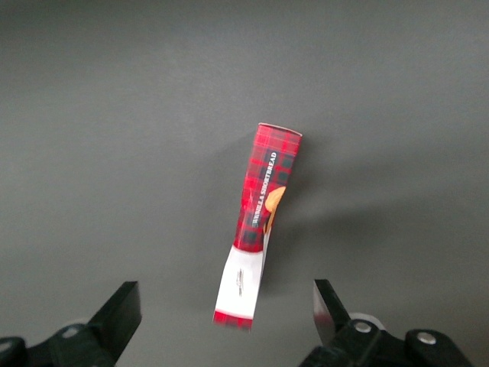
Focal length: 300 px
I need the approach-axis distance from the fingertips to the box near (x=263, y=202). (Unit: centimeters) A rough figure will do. 12 centimeters
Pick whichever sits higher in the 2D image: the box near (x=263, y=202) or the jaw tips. the box near (x=263, y=202)
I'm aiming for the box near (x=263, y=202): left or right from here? right
